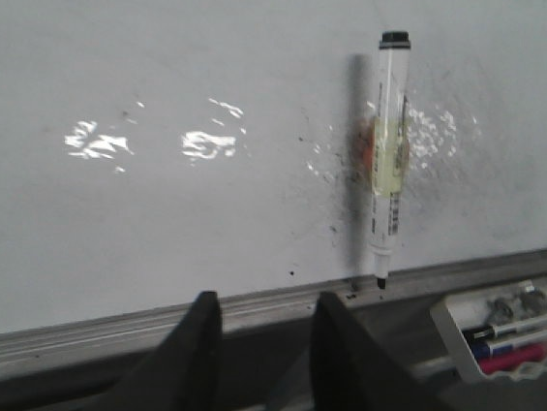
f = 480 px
**Question:** What is the distance between the spot at pixel (380, 133) and the spot at pixel (473, 158), measured point to point in centimeters? Digits only.
**Answer:** 9.3

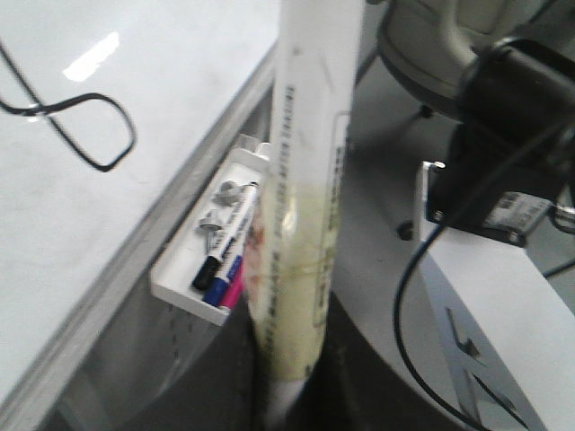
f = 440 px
**Question:** What is the distance between the spot at pixel (257, 103) and the spot at pixel (482, 286), measured point to point in centimeters? Digits only.
**Answer:** 25.5

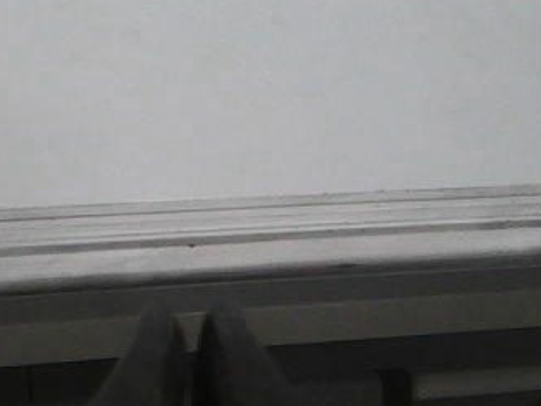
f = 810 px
**Question:** What is the distance between the spot at pixel (498, 22) and the spot at pixel (167, 283), measured point to point in centimeters? Digits only.
**Answer:** 11.4

